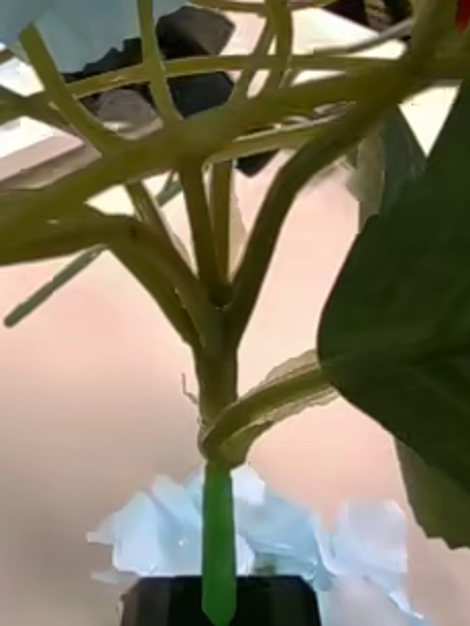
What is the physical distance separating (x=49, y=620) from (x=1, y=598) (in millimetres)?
30

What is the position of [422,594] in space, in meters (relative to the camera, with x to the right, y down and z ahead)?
(0.081, 0.121, 0.368)

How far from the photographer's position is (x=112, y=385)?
49.1 centimetres

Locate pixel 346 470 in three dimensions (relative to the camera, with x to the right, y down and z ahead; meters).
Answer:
(0.056, 0.078, 0.418)

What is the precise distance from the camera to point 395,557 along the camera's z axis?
13.71 inches

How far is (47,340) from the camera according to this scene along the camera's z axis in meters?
0.529

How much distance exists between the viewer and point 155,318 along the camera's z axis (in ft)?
1.717

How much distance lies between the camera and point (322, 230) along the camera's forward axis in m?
0.559

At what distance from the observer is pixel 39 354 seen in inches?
20.53

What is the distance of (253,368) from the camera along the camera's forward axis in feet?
1.576

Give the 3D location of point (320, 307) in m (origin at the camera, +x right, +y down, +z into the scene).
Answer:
(0.053, -0.004, 0.504)

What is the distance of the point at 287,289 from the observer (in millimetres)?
522

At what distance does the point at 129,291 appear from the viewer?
548 mm
